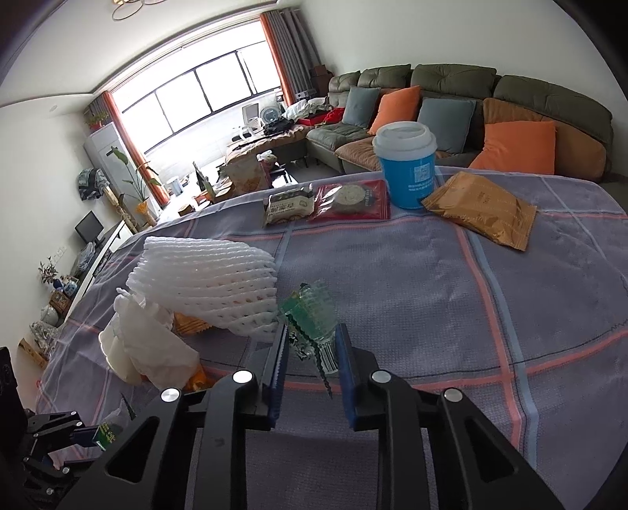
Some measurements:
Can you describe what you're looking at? I see my black gripper over a cloth-covered surface with a lidded paper cup, several packets and some crumpled wrappers, in a room with a long sofa and a bright window.
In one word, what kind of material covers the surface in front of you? Fabric
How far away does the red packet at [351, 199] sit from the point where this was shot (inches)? The depth is 9.5 inches.
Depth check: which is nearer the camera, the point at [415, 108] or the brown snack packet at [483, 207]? The brown snack packet at [483, 207] is nearer the lens.
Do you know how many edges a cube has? Twelve edges
